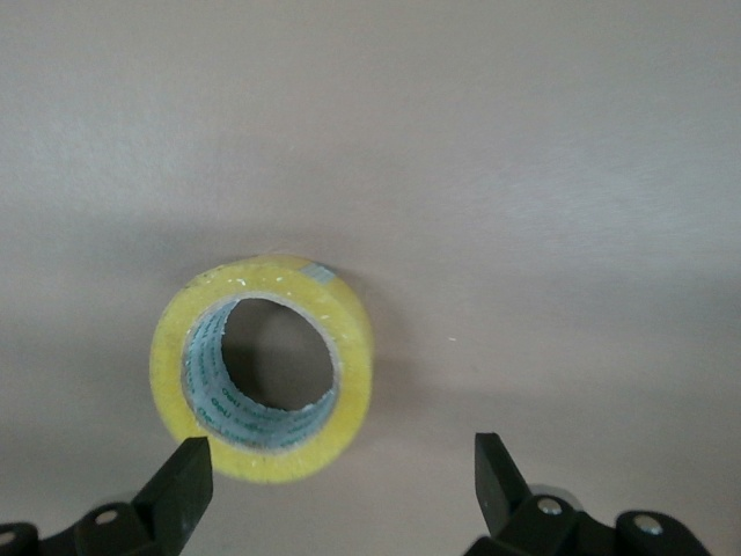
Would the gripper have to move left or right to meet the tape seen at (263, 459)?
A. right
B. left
B

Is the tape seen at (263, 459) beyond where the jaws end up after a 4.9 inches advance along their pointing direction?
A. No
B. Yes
A

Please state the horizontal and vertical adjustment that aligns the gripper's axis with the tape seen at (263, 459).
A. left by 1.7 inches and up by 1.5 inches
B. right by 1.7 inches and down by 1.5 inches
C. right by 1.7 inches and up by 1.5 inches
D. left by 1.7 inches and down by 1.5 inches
D

